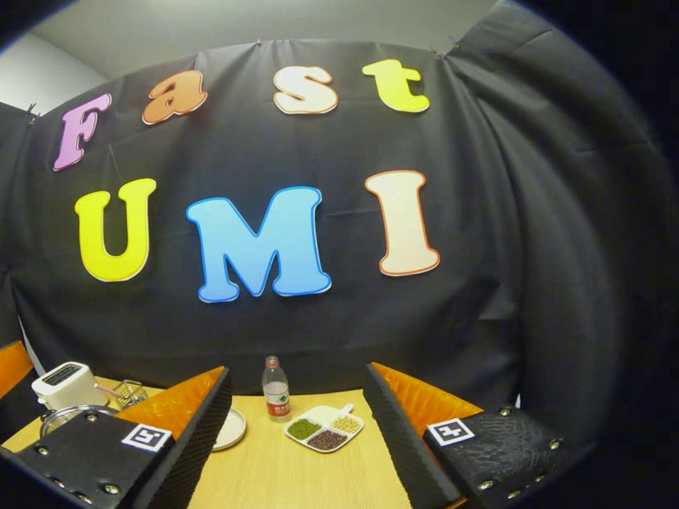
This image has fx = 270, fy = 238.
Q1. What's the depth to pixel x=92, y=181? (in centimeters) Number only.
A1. 50.5

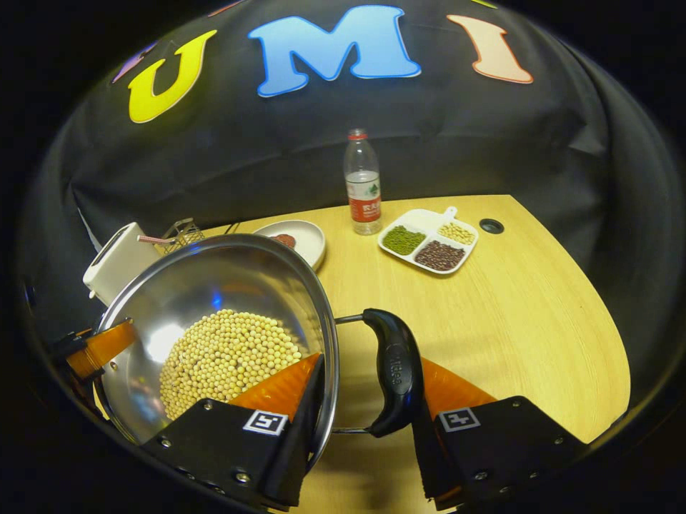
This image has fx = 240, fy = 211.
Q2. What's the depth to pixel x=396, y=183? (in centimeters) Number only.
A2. 49.4

